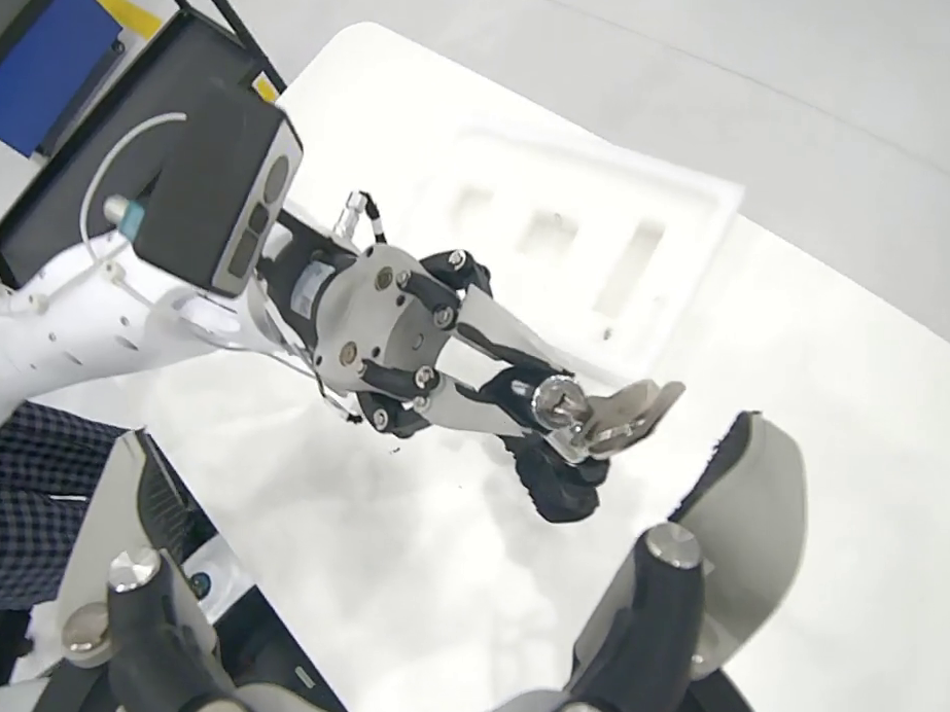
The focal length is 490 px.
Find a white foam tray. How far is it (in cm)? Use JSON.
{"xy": [597, 242], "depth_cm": 46.2}
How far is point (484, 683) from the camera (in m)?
0.43
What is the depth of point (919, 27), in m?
1.05
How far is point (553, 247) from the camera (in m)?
0.48
